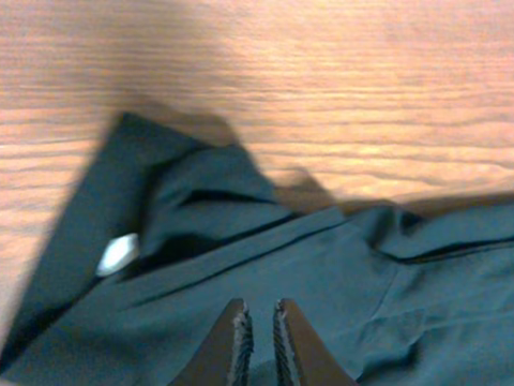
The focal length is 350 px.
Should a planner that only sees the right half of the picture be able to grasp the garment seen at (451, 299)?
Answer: yes
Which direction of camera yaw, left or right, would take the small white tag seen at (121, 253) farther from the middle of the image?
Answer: right
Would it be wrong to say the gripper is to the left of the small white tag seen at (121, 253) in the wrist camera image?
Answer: yes
